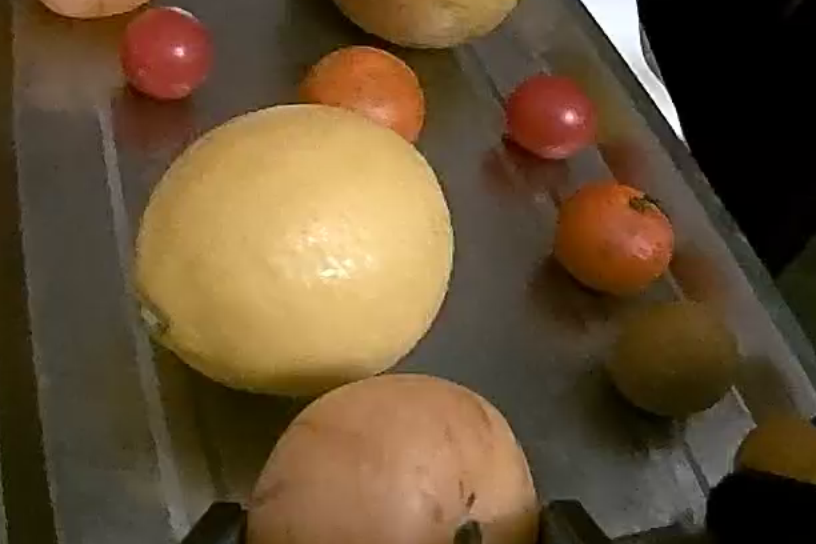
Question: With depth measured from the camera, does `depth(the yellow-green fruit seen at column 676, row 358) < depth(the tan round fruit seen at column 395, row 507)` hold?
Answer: No.

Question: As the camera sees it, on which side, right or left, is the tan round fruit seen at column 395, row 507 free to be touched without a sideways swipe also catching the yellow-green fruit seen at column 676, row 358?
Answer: Left.

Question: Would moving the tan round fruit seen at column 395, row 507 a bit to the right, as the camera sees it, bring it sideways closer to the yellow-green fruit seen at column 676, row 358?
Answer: Yes.

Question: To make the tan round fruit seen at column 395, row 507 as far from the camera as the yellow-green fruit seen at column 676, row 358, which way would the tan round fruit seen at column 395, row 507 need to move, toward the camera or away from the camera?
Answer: Away from the camera.

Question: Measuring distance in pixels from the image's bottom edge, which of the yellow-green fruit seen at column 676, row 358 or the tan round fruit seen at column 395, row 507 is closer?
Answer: The tan round fruit.

